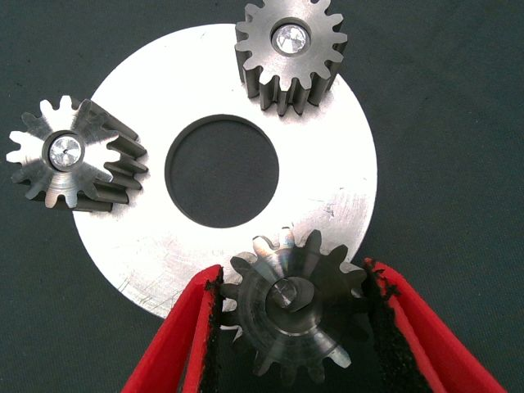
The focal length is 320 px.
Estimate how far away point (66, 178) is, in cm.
11.5
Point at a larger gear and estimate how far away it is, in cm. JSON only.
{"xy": [290, 47], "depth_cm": 12.1}
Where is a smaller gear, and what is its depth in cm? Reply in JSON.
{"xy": [77, 155], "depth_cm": 11.8}
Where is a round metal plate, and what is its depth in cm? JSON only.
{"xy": [178, 81], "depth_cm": 14.6}
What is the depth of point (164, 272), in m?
0.139
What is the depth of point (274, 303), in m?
0.088
